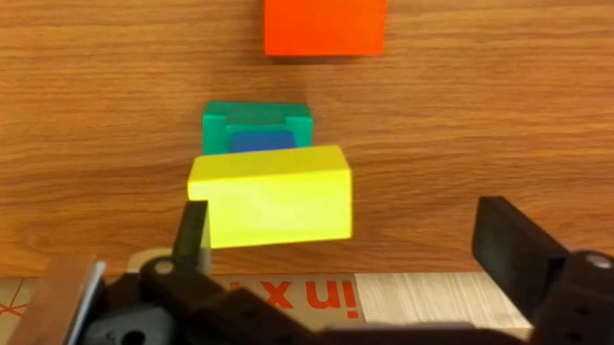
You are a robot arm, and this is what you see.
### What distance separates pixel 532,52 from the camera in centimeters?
About 29.0 centimeters

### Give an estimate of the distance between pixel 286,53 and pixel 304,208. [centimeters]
About 10.0 centimeters

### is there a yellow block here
Yep

